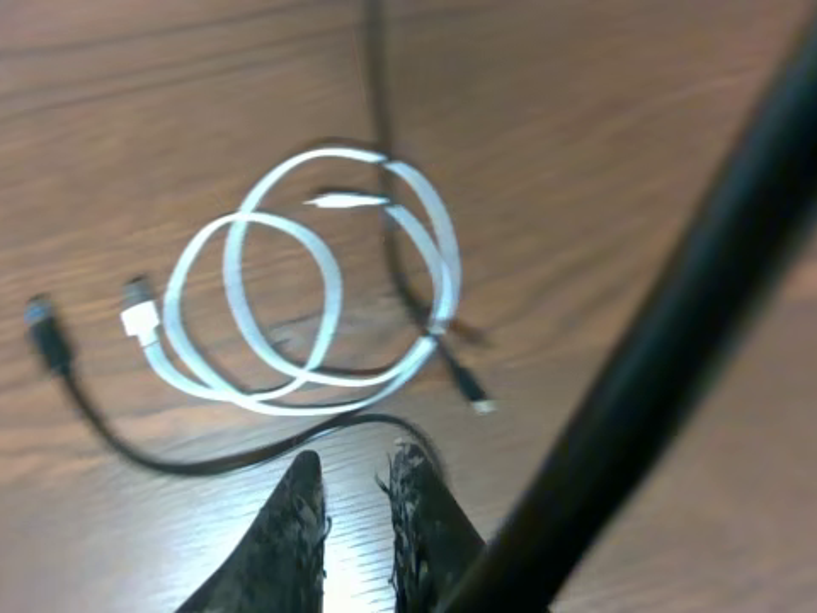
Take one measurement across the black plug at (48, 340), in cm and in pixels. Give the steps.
Real size ≈ 4.4 cm
Opposite edges: (30, 300), (64, 373)
Apparent size = √((64 − 30)² + (373 − 300)²) = 81 px
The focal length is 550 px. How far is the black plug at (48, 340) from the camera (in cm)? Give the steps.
Depth = focal length × real size ÷ apparent size = 550 × 4.4 ÷ 81 = 29.9 cm
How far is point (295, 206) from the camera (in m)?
0.299
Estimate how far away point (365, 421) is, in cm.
30.1
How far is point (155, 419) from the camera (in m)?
0.304
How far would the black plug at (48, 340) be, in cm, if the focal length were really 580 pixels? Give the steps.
Depth = focal length × real size ÷ apparent size = 580 × 4.4 ÷ 81 = 31.5 cm
